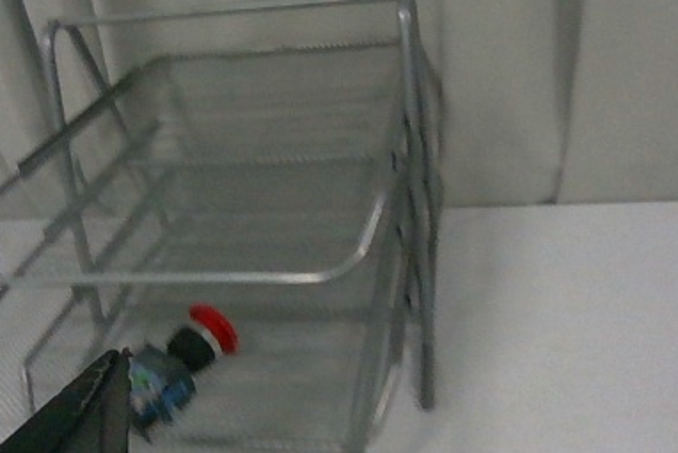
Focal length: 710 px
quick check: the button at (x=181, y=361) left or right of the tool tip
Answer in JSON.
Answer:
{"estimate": "left"}
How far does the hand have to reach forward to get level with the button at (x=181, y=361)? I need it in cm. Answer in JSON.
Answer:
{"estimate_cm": 21.0}
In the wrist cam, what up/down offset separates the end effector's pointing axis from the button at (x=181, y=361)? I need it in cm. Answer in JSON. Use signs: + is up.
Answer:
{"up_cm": -20.0}
